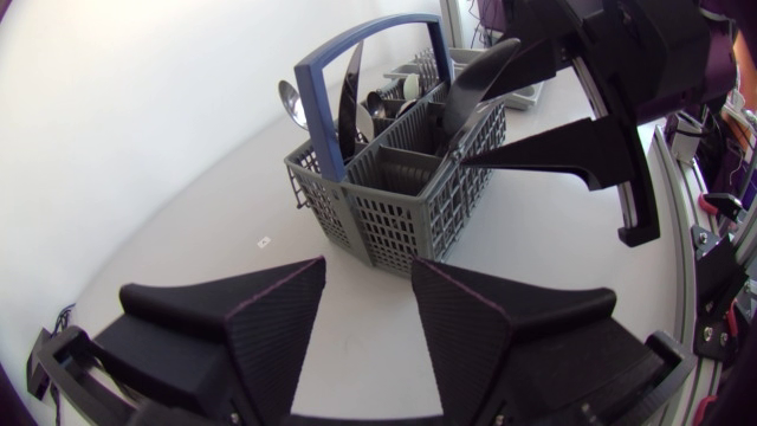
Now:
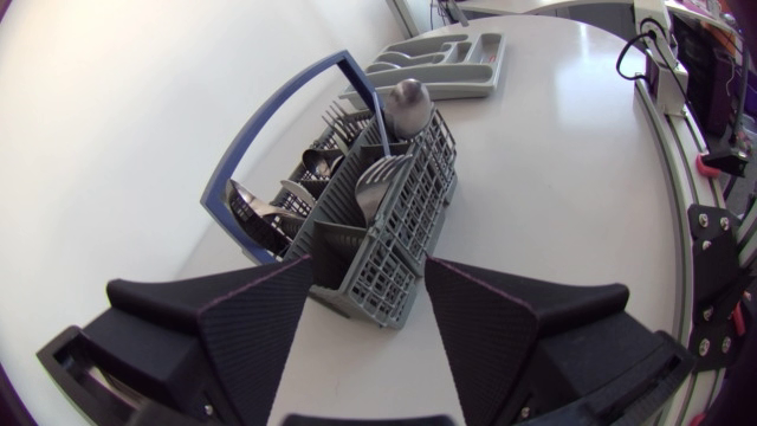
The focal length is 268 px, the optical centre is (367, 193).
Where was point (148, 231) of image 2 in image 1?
[150, 151]
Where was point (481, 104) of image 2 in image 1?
[520, 115]
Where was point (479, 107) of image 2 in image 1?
[517, 117]
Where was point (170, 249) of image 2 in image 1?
[167, 177]
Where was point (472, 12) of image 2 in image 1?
hidden
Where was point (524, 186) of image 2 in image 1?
[555, 183]
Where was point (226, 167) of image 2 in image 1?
[340, 45]
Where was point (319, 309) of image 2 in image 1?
[339, 256]
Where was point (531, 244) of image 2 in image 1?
[561, 229]
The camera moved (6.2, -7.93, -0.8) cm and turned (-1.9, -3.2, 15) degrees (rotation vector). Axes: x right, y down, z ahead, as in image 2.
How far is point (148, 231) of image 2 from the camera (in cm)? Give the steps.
In image 1: (150, 151)
Lens distortion: too large to triangulate
Depth ≈ 50.7 cm
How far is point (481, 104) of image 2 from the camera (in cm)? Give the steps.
In image 1: (520, 115)
Lens distortion: too large to triangulate
Depth ≈ 42.3 cm
